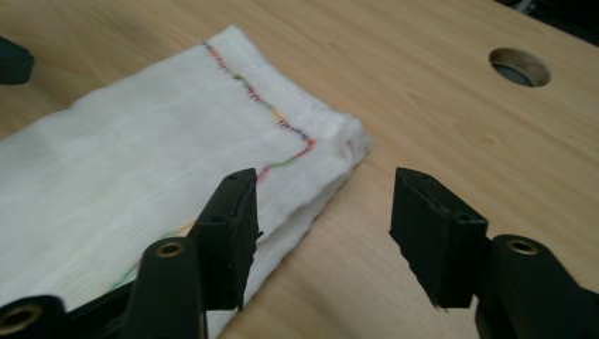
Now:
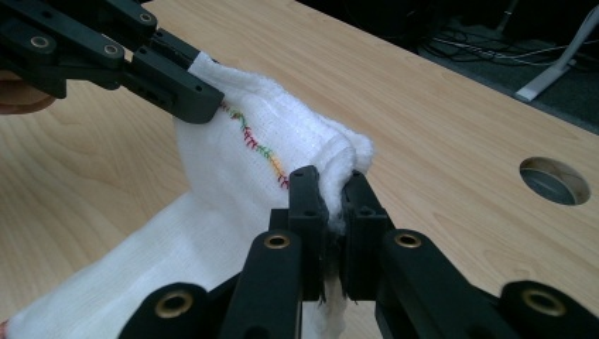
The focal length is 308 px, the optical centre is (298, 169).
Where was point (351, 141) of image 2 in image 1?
moved
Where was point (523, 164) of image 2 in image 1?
[492, 55]
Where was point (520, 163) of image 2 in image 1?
[489, 52]
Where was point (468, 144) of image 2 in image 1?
[441, 35]
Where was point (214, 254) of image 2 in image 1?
[183, 125]
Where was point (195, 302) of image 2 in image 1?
on the gripper
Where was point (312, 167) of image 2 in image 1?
moved
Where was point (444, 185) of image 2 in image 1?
[417, 70]
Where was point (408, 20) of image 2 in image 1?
out of view
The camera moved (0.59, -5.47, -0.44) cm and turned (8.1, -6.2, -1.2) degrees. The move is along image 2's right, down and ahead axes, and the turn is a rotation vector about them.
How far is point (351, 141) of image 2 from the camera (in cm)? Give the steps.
In image 1: it moved, so can't triangulate
Estimated depth ≈ 10.5 cm
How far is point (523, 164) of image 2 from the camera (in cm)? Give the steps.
In image 1: (492, 55)
Lens distortion: small
Without the rotation = (492, 55) rotated by (-8.1, 6.2, 1.2) degrees = (535, 100)
Parallax in y = 100 - 164 = -64 px
Pixels from centre = 100 - 169 = -69 px
Depth = (focal length * move down - pixels from centre * move ahead) / parallax = (308 * (-5.47) - (-69) * (-0.44)) / (-64) = (-1684.76 - 30.36) / (-64) = -1715.12 / (-64) = 26.8 cm
